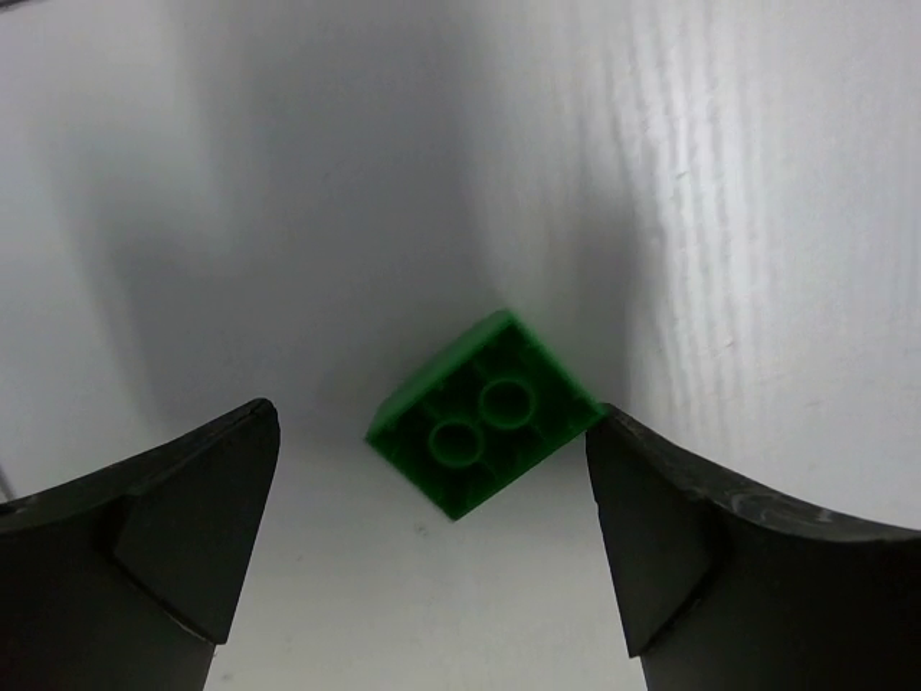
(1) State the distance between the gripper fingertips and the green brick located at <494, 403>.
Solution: 1.0 in
